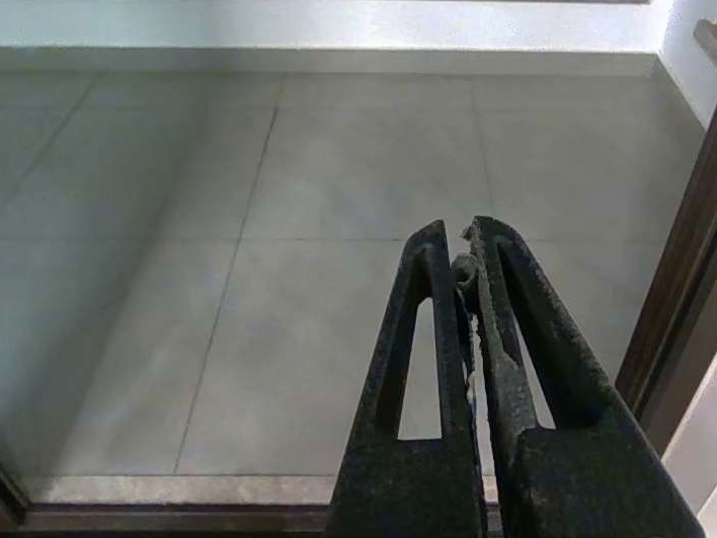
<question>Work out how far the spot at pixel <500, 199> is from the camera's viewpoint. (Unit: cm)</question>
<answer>143.0 cm.</answer>
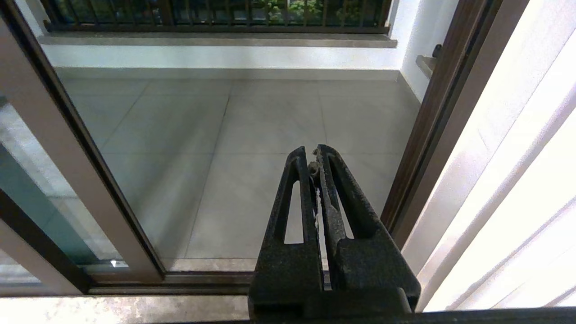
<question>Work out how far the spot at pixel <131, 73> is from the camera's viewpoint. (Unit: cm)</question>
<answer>187.5 cm.</answer>
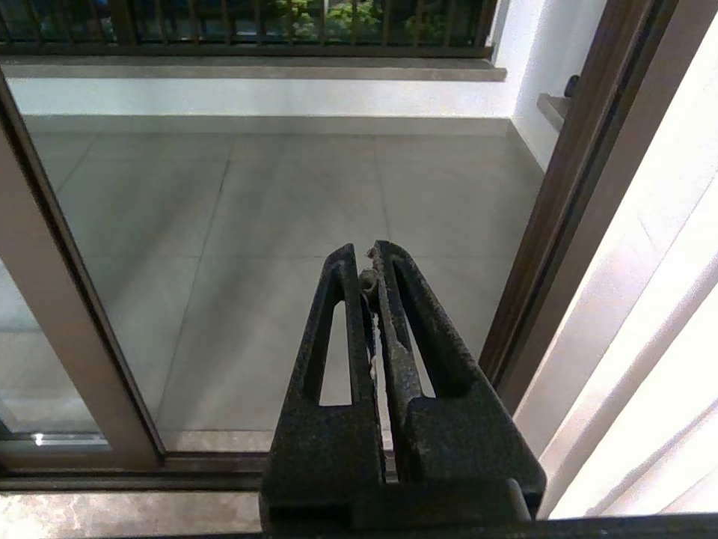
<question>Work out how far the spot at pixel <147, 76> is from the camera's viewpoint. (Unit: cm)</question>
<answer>190.9 cm.</answer>
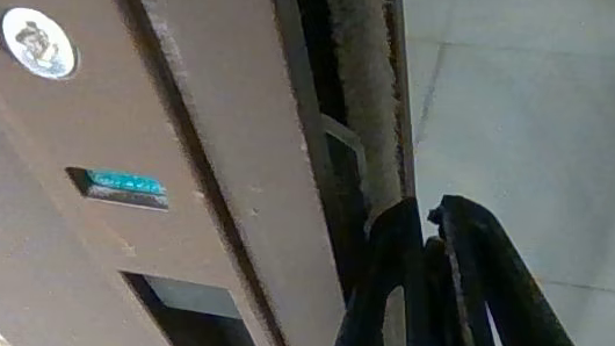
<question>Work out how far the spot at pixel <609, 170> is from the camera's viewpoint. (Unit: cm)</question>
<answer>134.8 cm.</answer>
